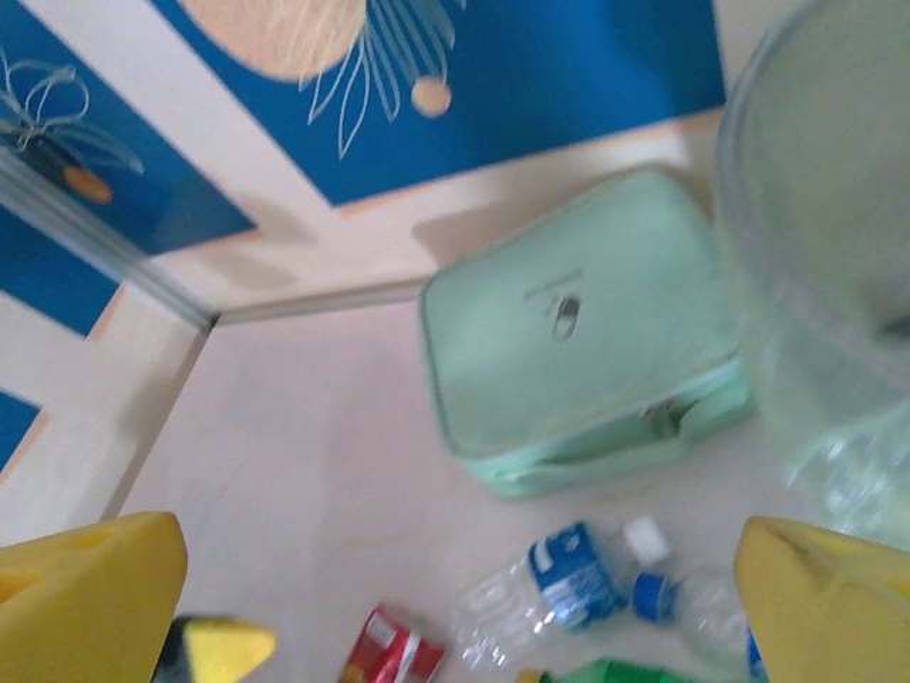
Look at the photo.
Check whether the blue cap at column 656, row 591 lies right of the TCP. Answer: yes
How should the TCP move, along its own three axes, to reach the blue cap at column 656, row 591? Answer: right: 5.1 inches, down: 9.2 inches and forward: 7.1 inches
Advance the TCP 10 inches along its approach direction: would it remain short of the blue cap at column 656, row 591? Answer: no
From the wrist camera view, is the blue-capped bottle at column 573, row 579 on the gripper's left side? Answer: no
